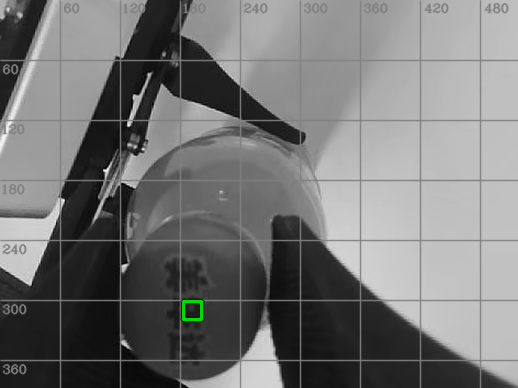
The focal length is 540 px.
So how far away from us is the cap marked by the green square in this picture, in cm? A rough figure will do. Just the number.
10
